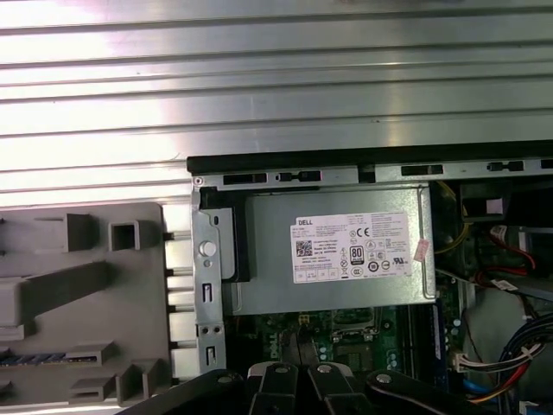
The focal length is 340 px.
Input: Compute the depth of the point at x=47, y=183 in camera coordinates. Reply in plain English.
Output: The distance between the lens and the point at x=47, y=183 is 380 millimeters.
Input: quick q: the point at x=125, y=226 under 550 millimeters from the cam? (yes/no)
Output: Yes
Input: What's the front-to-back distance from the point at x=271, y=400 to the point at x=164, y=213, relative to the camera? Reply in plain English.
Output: The depth of the point at x=164, y=213 minus the depth of the point at x=271, y=400 comes out to 296 millimeters.
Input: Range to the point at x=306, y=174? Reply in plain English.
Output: The distance between the camera and the point at x=306, y=174 comes out to 214 millimeters.
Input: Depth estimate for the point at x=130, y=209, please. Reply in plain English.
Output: Along the camera's viewing axis, the point at x=130, y=209 is 376 millimeters out.
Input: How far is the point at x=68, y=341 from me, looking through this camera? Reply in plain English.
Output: The distance from the camera to the point at x=68, y=341 is 367 millimeters.
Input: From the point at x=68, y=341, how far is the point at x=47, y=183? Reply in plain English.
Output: The point at x=47, y=183 lies at a distance from the point at x=68, y=341 of about 175 millimeters.
